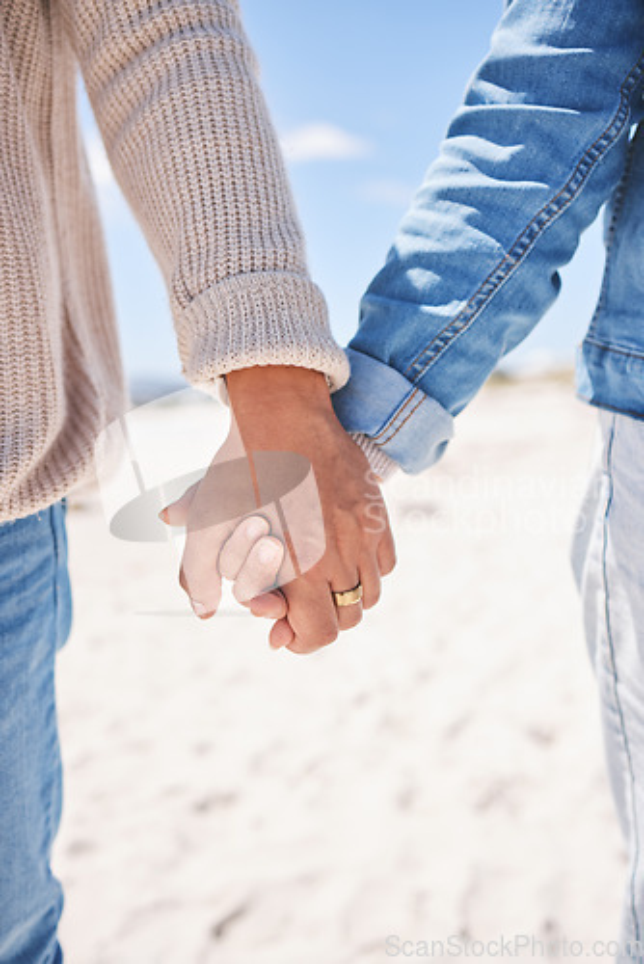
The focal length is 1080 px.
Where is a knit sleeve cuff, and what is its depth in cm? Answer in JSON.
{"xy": [257, 330], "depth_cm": 68.9}
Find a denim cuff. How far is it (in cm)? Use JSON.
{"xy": [392, 415], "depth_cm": 80.5}
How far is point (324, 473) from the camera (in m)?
0.734
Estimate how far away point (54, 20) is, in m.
0.733
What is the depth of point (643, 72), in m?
0.767
